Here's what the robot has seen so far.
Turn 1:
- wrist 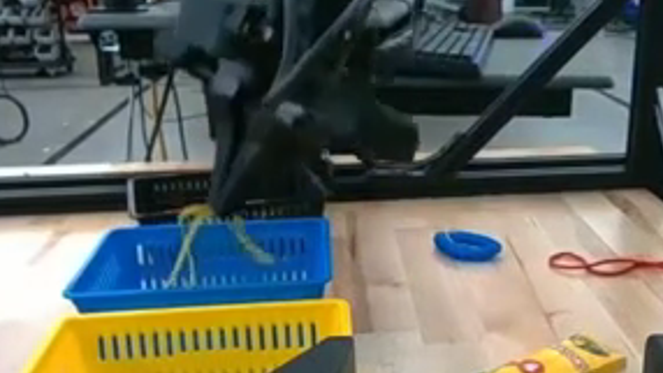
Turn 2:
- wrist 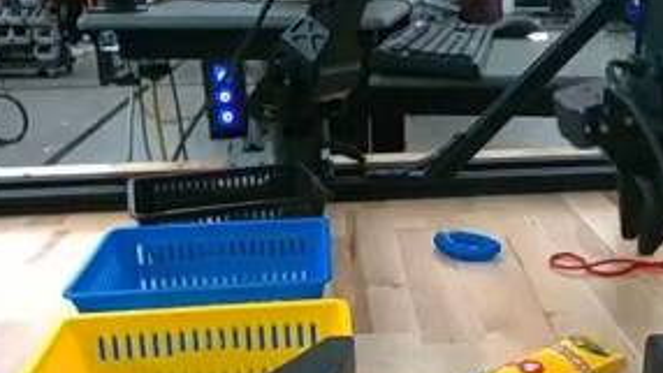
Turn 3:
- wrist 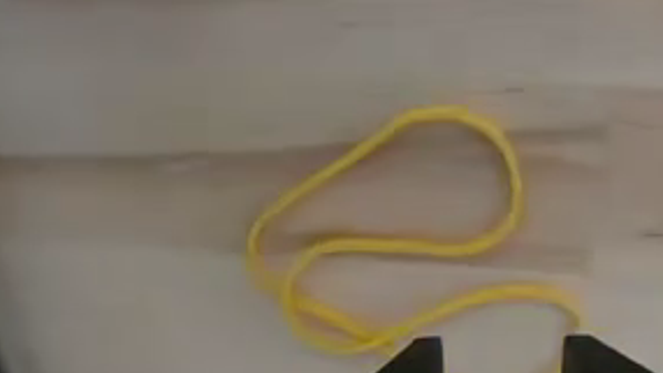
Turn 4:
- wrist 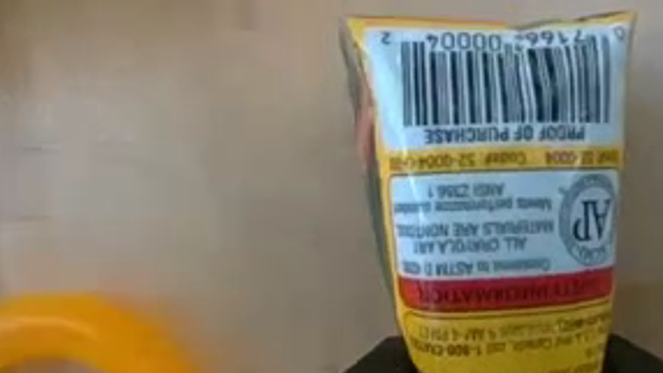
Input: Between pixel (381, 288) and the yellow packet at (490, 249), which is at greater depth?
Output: pixel (381, 288)
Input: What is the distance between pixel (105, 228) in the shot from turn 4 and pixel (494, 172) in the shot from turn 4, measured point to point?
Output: 0.071 metres
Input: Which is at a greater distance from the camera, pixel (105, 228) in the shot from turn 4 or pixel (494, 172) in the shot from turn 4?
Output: pixel (105, 228) in the shot from turn 4
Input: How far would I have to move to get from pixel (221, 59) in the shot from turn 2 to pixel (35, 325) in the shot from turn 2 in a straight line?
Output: 0.725 metres
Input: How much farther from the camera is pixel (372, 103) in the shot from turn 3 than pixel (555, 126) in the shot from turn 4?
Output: 0.069 metres
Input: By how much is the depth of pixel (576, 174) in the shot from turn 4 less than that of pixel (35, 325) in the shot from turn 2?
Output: 0.458 metres
